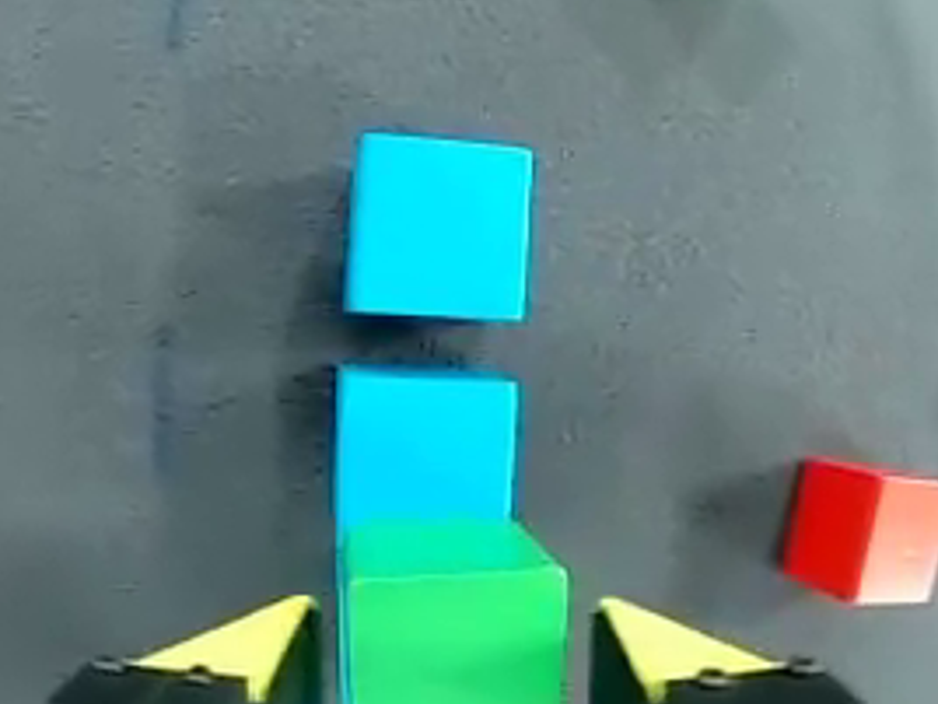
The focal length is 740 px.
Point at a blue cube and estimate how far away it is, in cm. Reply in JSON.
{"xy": [439, 208], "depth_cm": 12.2}
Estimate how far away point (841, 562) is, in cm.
14.7
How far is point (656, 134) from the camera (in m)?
0.16
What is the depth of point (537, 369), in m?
0.16
